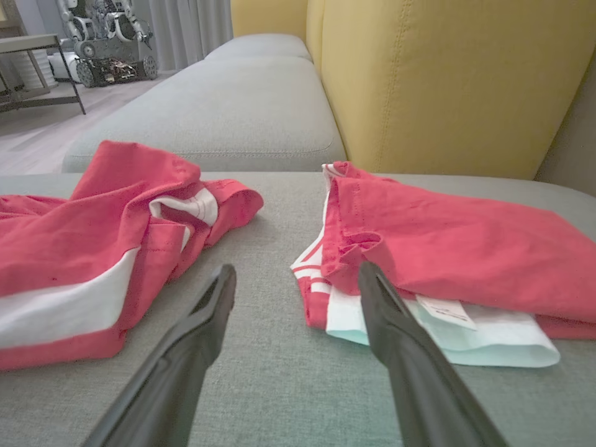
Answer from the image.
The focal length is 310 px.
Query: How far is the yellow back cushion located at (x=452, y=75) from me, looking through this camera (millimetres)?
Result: 436 millimetres.
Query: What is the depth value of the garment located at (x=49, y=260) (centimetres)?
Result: 16.6 centimetres.
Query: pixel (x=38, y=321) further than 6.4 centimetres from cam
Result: Yes.
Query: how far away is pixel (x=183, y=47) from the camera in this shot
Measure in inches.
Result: 129.0 inches.
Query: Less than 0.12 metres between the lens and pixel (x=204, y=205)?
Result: No.
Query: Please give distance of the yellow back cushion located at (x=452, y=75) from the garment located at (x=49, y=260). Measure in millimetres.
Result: 497 millimetres.
